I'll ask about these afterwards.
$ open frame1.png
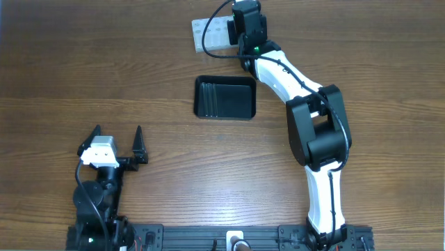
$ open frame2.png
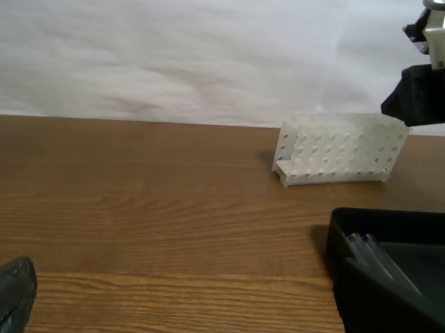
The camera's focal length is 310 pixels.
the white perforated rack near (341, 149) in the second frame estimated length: 184 mm
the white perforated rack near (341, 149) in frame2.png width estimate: 104 mm
